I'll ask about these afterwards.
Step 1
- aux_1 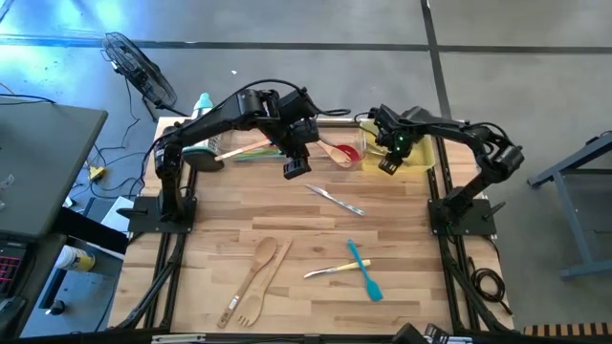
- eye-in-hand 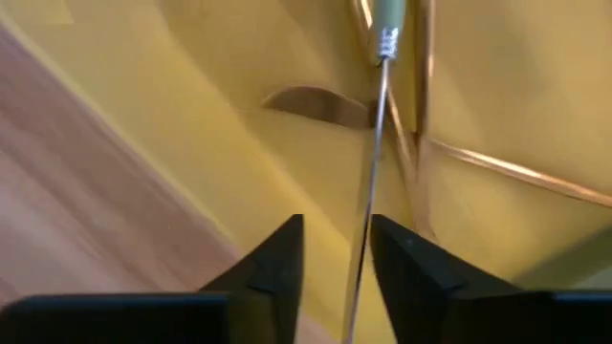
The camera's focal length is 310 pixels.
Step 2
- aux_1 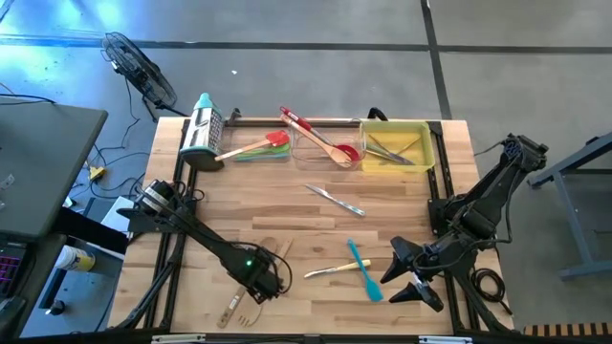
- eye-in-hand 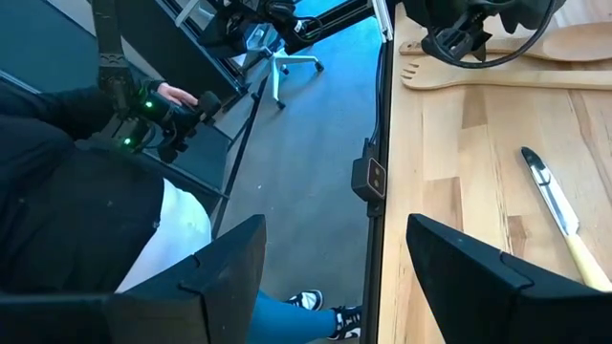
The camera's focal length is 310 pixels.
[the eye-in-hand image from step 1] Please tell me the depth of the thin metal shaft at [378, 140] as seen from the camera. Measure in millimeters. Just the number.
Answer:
153
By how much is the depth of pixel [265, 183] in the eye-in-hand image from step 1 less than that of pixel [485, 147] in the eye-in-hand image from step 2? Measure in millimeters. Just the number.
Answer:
219
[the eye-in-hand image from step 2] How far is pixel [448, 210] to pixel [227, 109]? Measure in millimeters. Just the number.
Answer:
2797
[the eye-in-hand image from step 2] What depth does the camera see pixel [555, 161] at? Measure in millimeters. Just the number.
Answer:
326
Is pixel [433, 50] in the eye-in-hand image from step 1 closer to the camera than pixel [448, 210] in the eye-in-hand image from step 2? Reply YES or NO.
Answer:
YES
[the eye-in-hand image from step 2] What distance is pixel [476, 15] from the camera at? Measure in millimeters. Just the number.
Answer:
359
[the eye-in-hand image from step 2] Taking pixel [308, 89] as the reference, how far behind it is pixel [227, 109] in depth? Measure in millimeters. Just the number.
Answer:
666
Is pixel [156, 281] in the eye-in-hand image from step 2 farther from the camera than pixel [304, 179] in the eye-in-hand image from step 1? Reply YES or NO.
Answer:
NO
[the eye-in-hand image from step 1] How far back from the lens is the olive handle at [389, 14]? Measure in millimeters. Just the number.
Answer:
129
